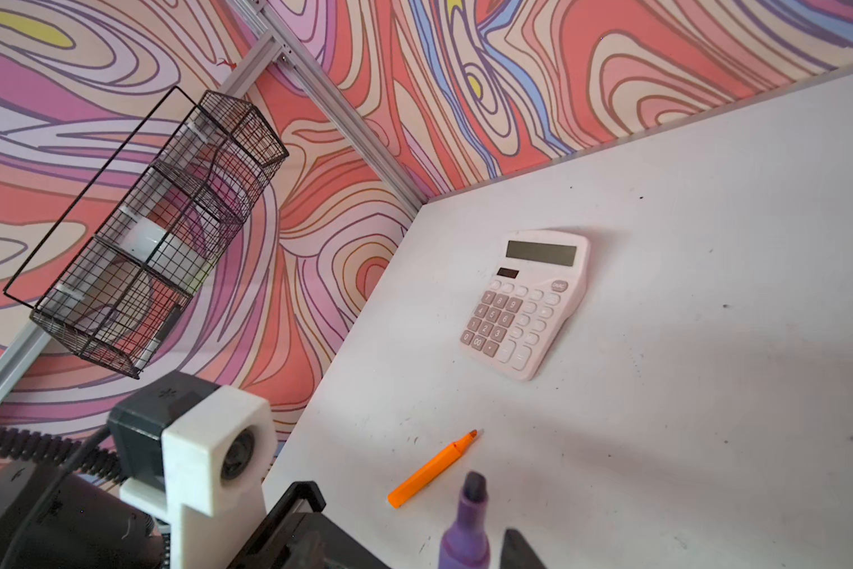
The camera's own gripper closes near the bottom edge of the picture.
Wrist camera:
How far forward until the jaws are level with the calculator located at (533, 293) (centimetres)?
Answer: About 31 centimetres
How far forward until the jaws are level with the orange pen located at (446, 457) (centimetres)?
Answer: About 23 centimetres
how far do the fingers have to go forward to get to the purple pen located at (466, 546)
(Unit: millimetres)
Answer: About 7 millimetres
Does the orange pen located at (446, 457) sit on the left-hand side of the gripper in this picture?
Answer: No
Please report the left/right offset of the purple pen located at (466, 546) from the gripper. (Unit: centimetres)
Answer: Right 2 centimetres
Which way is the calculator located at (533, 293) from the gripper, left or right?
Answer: Right
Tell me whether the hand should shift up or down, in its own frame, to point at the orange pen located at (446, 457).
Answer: Down
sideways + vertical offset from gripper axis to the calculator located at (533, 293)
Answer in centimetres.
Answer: Right 14 centimetres, down 5 centimetres
